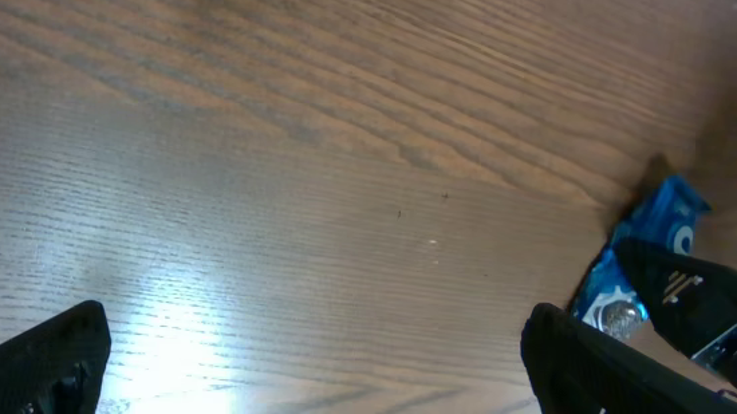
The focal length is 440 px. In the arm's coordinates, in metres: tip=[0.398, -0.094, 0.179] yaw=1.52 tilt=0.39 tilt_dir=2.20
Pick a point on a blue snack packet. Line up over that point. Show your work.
Blue snack packet: at (609, 307)
Where the gripper would land: (218, 166)
Offset right in the picture ≈ 0.336 m
Offset up in the picture ≈ -0.141 m
Picture right, in the arm's axes = (cos(yaw), sin(yaw)) = (cos(1.52), sin(1.52)) = (0.051, 0.999)
Picture up, in the arm's axes = (-sin(yaw), cos(yaw)) = (-0.999, 0.051)
Move = offset right · picture right + offset up · picture up = 0.336 · (0.051, 0.999) + (-0.141) · (-0.999, 0.051) = (0.158, 0.328) m
New position = tip + move = (0.398, -0.094) + (0.158, 0.328) = (0.556, 0.234) m
Length of the move = √(0.158² + 0.328²) = 0.364 m
Lined up before the move (within 0.02 m)? 0.364 ≥ 0.02, so no
